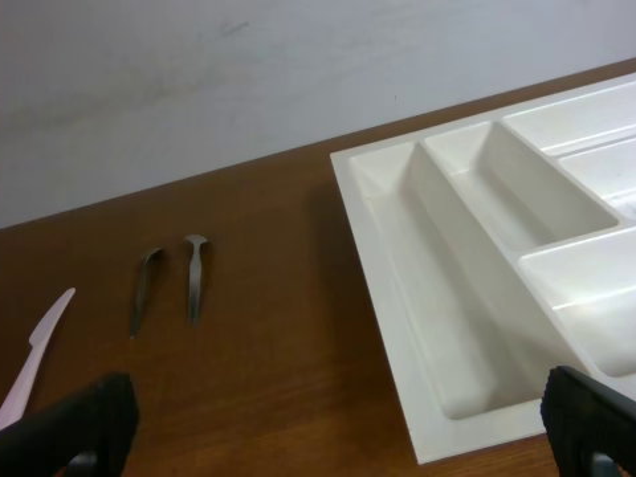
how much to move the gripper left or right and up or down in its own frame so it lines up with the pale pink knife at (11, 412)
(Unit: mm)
Aligning the claw with the pale pink knife at (11, 412) in the gripper's own frame takes 259 millimetres to the left and 195 millimetres down.

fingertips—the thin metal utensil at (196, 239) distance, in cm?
41.1 centimetres away.

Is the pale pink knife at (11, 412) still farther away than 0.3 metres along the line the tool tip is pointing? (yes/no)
No

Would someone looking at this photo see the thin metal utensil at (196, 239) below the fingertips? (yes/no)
No.

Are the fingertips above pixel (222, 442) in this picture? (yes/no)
Yes.

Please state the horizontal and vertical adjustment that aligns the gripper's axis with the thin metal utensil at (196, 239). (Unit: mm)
The alignment correction needed for the thin metal utensil at (196, 239) in gripper coordinates is 162 millimetres to the left and 135 millimetres down.

